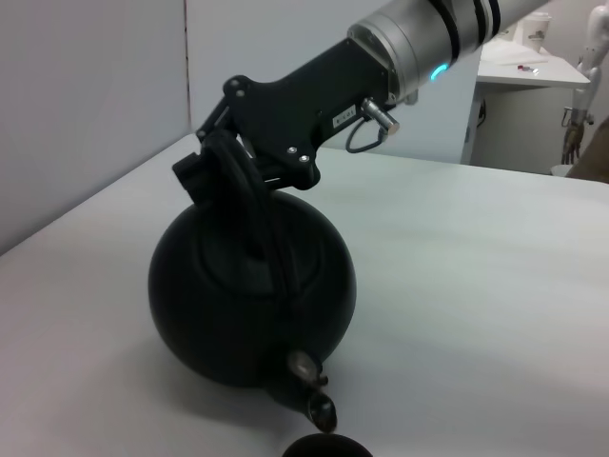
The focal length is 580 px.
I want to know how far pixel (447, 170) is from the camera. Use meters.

0.753 m

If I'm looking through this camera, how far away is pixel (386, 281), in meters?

0.501 m

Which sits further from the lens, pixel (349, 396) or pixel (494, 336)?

pixel (494, 336)

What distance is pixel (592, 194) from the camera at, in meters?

0.698 m

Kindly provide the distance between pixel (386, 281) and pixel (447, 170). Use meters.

0.303 m

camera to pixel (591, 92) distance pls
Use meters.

2.109 m

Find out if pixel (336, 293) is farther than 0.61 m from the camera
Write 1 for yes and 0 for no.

0

